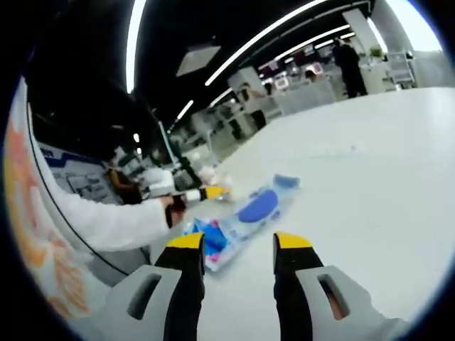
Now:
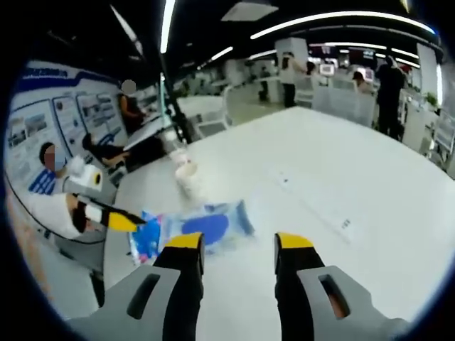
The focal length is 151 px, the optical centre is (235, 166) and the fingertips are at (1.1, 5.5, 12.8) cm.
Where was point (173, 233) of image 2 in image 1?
[233, 226]
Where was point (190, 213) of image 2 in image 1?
[239, 206]
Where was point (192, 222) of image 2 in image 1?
[244, 210]
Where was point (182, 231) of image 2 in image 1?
[241, 220]
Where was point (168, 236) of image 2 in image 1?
[231, 228]
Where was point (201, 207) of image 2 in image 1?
[246, 198]
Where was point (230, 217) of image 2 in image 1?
[274, 189]
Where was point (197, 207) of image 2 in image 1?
[242, 200]
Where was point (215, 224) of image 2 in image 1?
[266, 198]
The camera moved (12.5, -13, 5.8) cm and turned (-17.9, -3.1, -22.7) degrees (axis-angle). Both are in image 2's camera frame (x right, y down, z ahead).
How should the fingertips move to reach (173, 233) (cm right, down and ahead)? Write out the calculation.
In image 1: (233, 226)
Lens distortion: too large to triangulate
Depth ≈ 30.2 cm
Right of the camera ≈ -14.3 cm
Down from the camera ≈ 15.5 cm
Offset = (right, down, depth) − fingertips = (-14.3, 15.5, 30.2) − (1.1, 5.5, 12.8) = (-15.4, 10.0, 17.4) cm
Between the fingers? no
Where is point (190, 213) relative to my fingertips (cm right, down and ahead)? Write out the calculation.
In image 1: (239, 206)
Lens distortion: small
Corrected for the turn = (239, 206) rotated by (17.9, 3.1, 22.7) degrees = (241, 159)
Shift in y = 159 − 213 = -54 px
Pixels from centre = 159 − 166 = -7 px
Depth = (focal length × move down − pixels from centre × move ahead) ÷ shift = (151 × (-13) − (-7) × 5.8) ÷ (-54) = (-1963 − (-40.6)) ÷ (-54) = -1922.4 ÷ (-54) = 35.6 cm
Right of the camera ≈ -11.5 cm
Down from the camera ≈ 11.9 cm
Offset = (right, down, depth) − fingertips = (-11.5, 11.9, 35.6) − (1.1, 5.5, 12.8) = (-12.6, 6.4, 22.8) cm
Between the fingers? no
